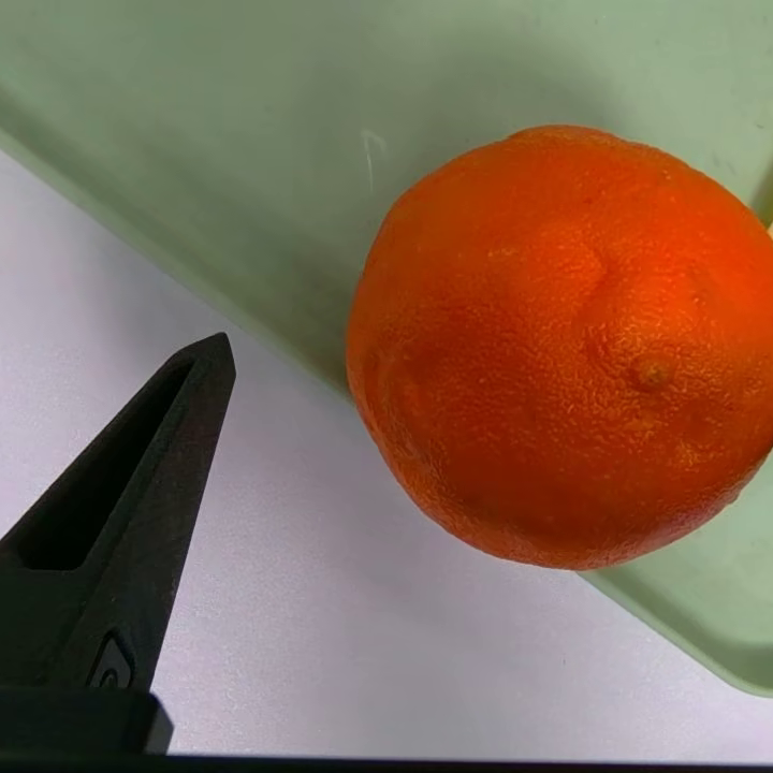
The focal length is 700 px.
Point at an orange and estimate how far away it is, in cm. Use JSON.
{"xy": [574, 350], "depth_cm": 8.5}
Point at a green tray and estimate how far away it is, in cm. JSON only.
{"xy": [231, 121], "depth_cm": 14.4}
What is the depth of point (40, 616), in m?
0.067
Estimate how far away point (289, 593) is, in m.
0.170
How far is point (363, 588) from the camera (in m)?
0.173
